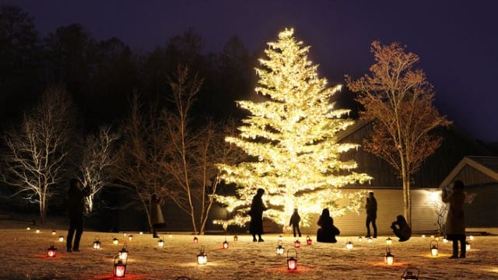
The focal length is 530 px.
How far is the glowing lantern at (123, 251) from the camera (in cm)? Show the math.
Endpoints: (125, 243), (123, 261)
Physical span ~ 40.1 cm
Span in pixels = sqrt((125 - 123)**2 + (261 - 243)**2) = 18 px
Distance from the camera = focal length * physical span / span in pixels = 530 * 40.1 / 18 = 1180.7 cm
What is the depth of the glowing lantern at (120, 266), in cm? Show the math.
Endpoints: (120, 258), (118, 278)
Physical span ~ 35.8 cm
Span in pixels = sqrt((120 - 118)**2 + (278 - 258)**2) = 20 px
Distance from the camera = focal length * physical span / span in pixels = 530 * 35.8 / 20 = 948.7 cm
